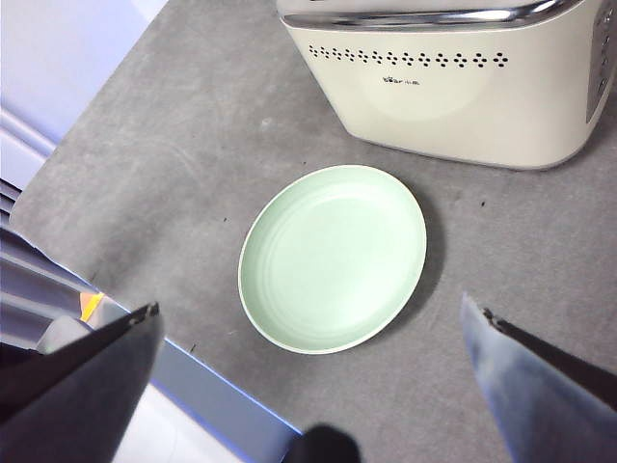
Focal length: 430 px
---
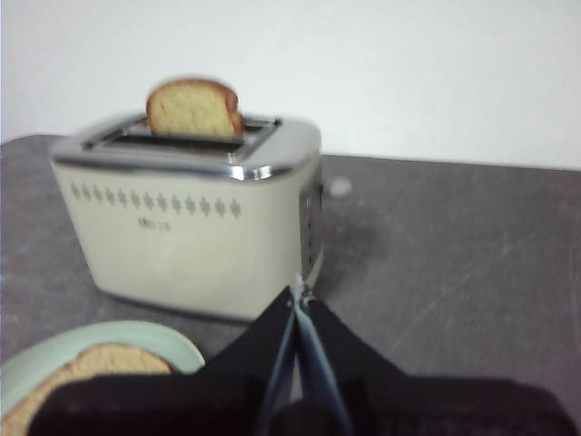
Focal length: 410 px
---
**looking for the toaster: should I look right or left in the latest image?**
left

